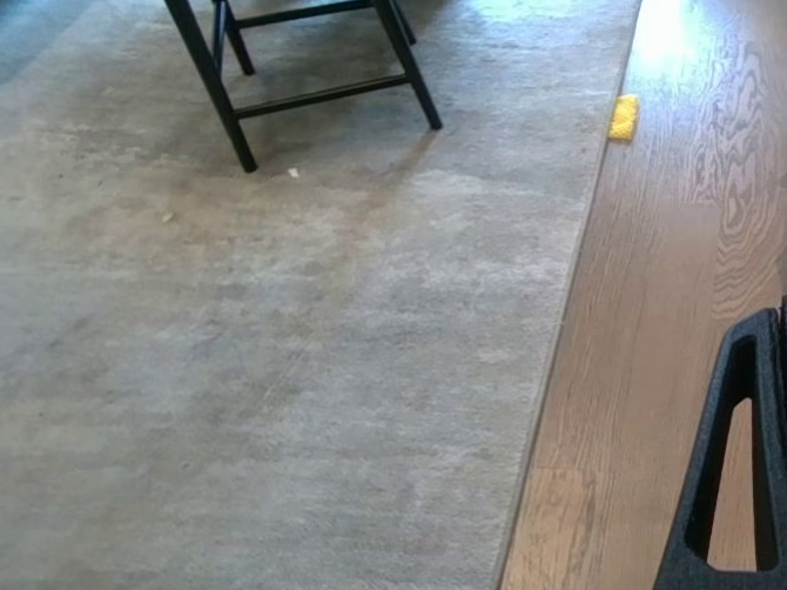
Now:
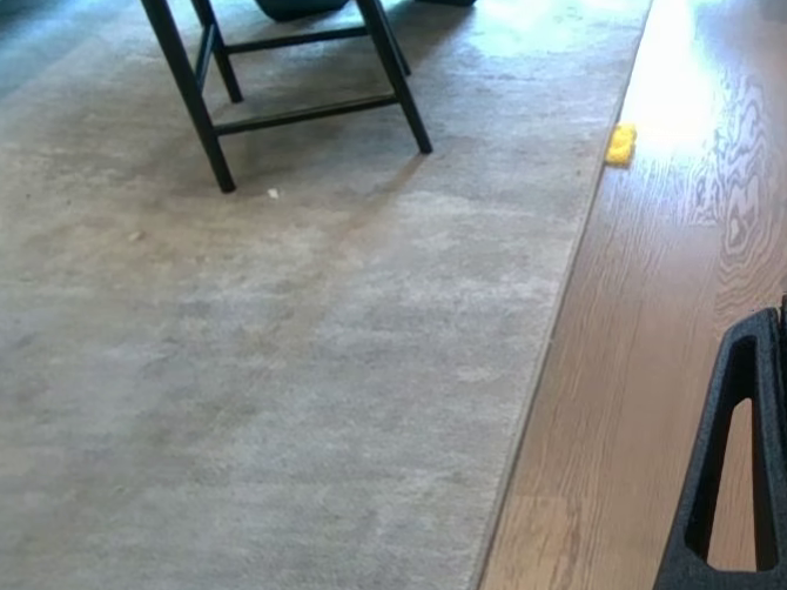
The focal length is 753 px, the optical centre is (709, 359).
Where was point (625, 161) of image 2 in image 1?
[628, 137]
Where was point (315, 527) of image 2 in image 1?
[361, 498]
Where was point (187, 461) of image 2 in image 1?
[242, 438]
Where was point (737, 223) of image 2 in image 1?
[734, 203]
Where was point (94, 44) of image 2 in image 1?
[101, 8]
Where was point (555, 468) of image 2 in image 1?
[570, 444]
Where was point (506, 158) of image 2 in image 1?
[514, 133]
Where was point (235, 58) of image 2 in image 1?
[245, 31]
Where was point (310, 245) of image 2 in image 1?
[333, 226]
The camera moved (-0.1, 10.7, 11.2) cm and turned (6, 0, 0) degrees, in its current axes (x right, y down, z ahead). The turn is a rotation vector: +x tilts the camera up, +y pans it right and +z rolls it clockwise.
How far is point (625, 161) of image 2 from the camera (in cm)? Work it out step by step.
In image 1: (628, 137)
Lens distortion: small
Corrected for the turn = (628, 137) rotated by (-6, 0, 0) degrees = (630, 220)
Parallax in y = 220 - 161 = 59 px
Pixels from centre = 220 - 359 = -139 px
Depth = (focal length × move down - pixels from centre × move ahead) / parallax = (753 × 10.7 - (-139) × 11.2) / 59 = (8057.1 - (-1556.8)) / 59 = 9613.9 / 59 = 162.9 cm
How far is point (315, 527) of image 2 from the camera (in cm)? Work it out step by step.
In image 1: (361, 498)
Lens distortion: small
Corrected for the turn = (361, 498) rotated by (-6, 0, 0) degrees = (352, 581)
Parallax in y = 581 - 527 = 54 px
Pixels from centre = 581 - 359 = 222 px
Depth = (focal length × move down - pixels from centre × move ahead) / parallax = (753 × 10.7 - 222 × 11.2) / 54 = (8057.1 - 2486.4) / 54 = 5570.7 / 54 = 103.2 cm
